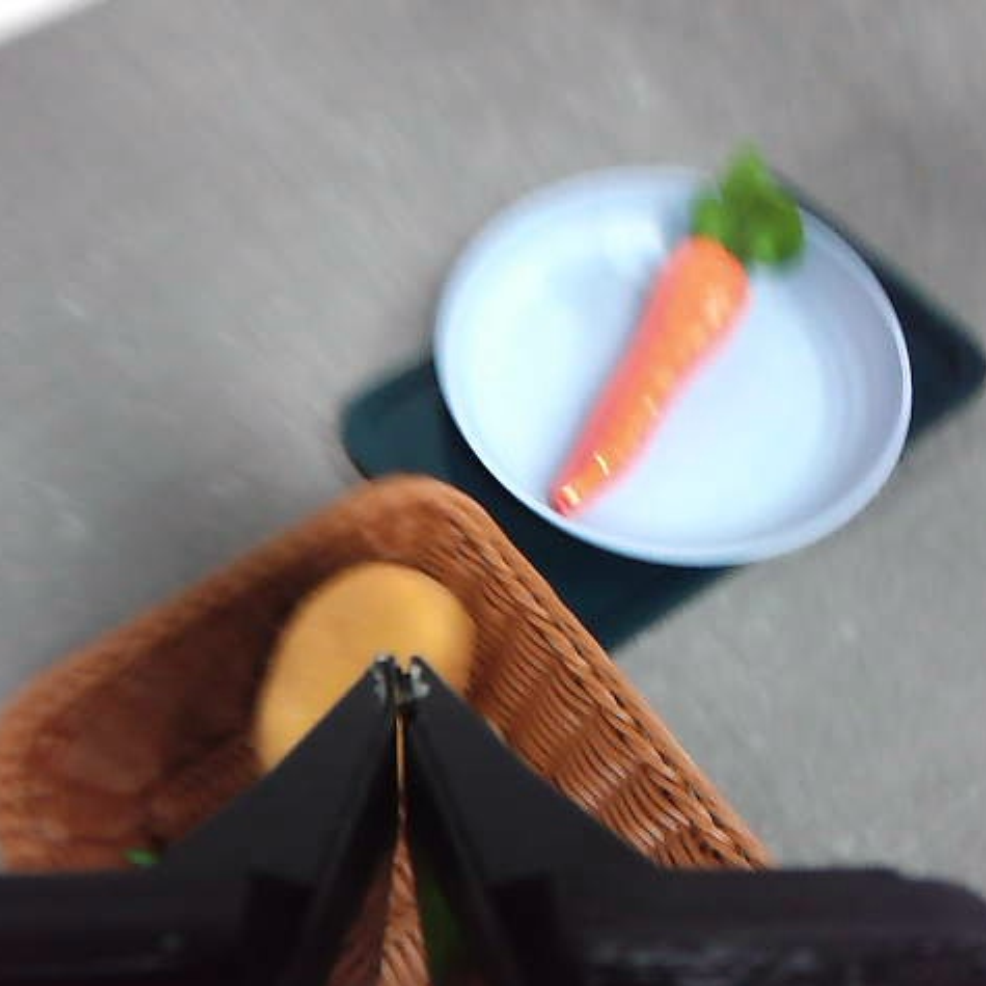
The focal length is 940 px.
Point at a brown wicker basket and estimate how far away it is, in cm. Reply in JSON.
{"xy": [119, 748], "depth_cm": 34.8}
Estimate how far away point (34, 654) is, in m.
0.399
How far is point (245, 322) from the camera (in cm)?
48.3
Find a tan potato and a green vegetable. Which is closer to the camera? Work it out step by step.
Tan potato: pixel (372, 611), depth ≈ 32.1 cm
Green vegetable: pixel (746, 212), depth ≈ 44.0 cm
Depths: 32.1 < 44.0
Closer to the camera: tan potato
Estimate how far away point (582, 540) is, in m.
0.405
